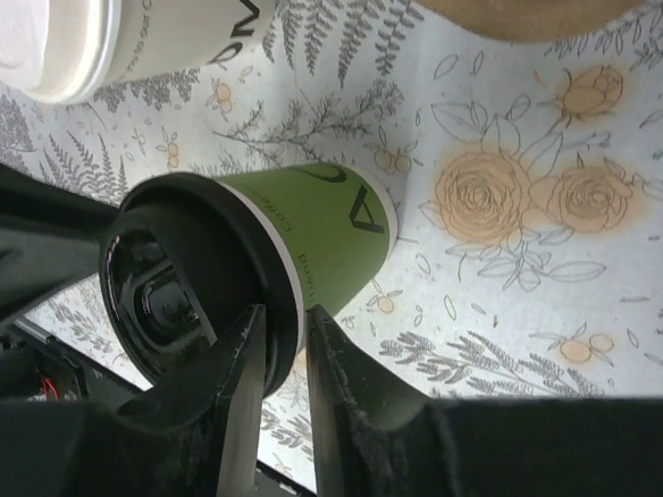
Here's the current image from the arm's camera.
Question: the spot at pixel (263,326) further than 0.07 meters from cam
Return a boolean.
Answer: true

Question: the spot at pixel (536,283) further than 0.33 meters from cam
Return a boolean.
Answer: false

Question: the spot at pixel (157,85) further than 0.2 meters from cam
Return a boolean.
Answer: true

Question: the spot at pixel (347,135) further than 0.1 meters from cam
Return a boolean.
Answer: true

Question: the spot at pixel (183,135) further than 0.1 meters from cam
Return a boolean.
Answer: true

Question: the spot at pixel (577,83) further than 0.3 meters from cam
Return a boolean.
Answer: false

